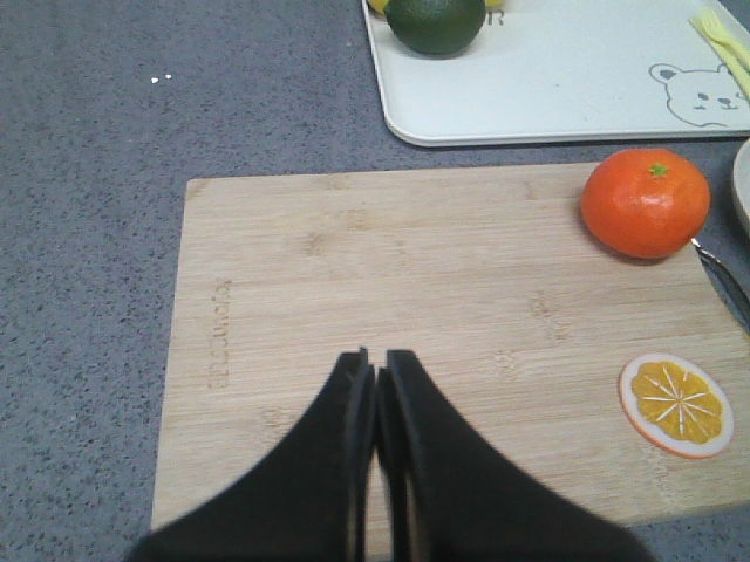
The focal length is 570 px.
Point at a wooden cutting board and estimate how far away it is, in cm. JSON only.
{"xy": [472, 268], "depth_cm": 35.7}
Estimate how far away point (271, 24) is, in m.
0.535
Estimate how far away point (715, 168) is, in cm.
45.3
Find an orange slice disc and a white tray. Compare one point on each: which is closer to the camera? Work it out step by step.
Orange slice disc: pixel (675, 404), depth: about 30.6 cm
White tray: pixel (556, 70), depth: about 51.5 cm
Depths: 30.6 < 51.5
Answer: orange slice disc
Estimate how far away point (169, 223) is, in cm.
38.0
